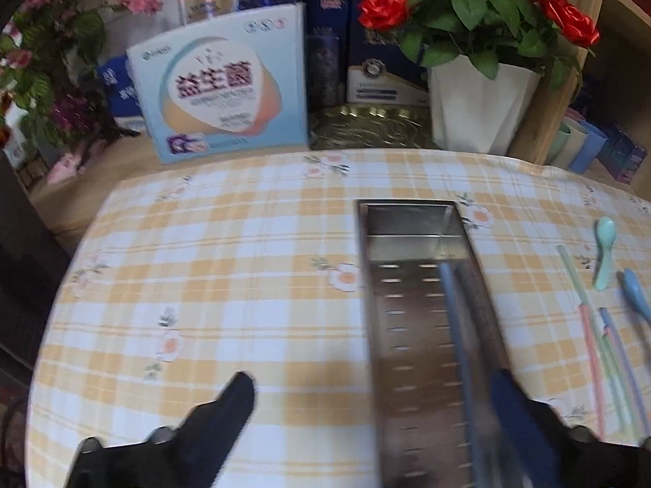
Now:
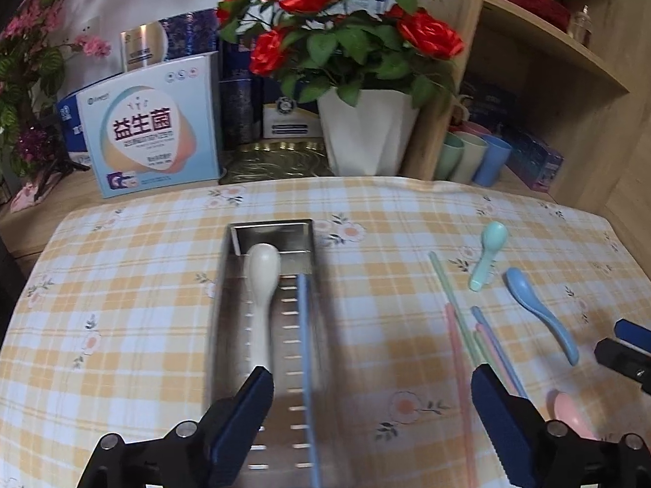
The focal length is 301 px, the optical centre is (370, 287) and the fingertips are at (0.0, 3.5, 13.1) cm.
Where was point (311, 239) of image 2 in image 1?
[458, 223]
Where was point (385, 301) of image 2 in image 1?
[528, 298]
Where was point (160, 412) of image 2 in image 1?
[287, 441]
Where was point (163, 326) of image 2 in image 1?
[276, 325]
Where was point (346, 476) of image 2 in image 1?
out of view
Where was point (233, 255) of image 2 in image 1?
[364, 236]
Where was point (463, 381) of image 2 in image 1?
[598, 385]
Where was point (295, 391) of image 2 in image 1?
[456, 404]
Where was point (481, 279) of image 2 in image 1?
[604, 278]
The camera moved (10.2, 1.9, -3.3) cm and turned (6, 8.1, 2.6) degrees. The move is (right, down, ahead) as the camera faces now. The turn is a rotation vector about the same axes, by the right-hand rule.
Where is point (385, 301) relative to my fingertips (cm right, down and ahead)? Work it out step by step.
In image 1: (528, 298)
Lens distortion: too large to triangulate
Depth ≈ 31.5 cm
Right of the camera = (x - centre x) · depth / focal length = (385 - 370) · 31.5 / 301 = 1.6 cm
Down from the camera = (y - centre y) · depth / focal length = (301 - 287) · 31.5 / 301 = 1.5 cm
Offset = (right, down, depth) - fingertips = (1.6, 1.5, 31.5) - (0.0, 3.5, 13.1) = (1.6, -2.0, 18.4) cm
Is that point where the fingertips would close? no
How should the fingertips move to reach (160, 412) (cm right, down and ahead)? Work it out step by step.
In image 1: (287, 441)
Lens distortion: too large to triangulate
Depth ≈ 19.3 cm
Right of the camera ≈ -17.8 cm
Down from the camera ≈ 10.6 cm
Offset = (right, down, depth) - fingertips = (-17.8, 10.6, 19.3) - (0.0, 3.5, 13.1) = (-17.8, 7.1, 6.2) cm
Is that point where the fingertips would close? no
